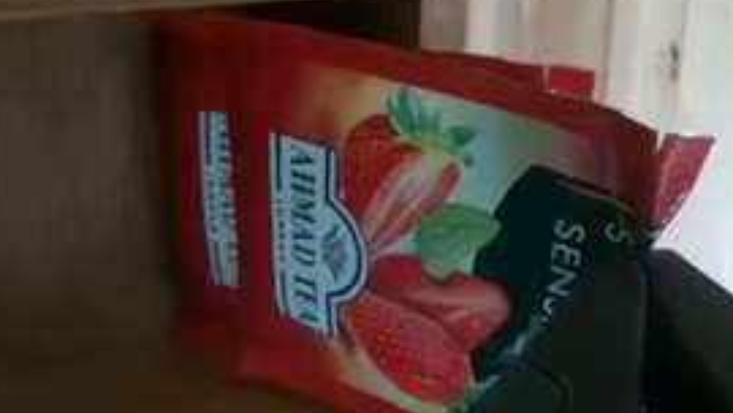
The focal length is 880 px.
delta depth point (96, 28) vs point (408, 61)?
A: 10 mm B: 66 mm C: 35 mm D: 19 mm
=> C: 35 mm
